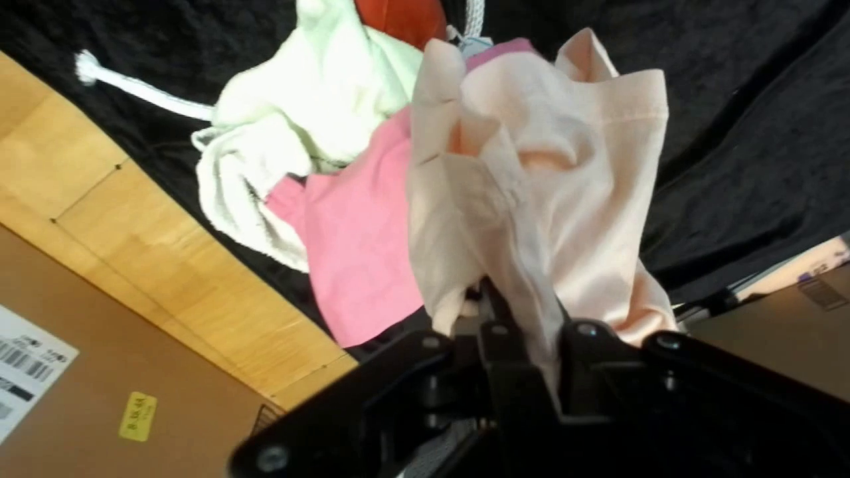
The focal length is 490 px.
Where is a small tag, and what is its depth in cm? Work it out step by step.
Pixel: (137, 420)
Edges: (131, 439), (144, 394)
Size in the image = sqrt((144 - 131)^2 + (439 - 394)^2) = 47 px
True size: about 4.4 cm
Depth = focal length * true size / size in the image = 490 * 4.4 / 47 = 45.9 cm
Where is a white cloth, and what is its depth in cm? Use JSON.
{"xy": [302, 107], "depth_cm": 35.6}
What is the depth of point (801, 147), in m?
0.445
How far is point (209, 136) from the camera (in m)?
0.412
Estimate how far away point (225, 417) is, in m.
0.552
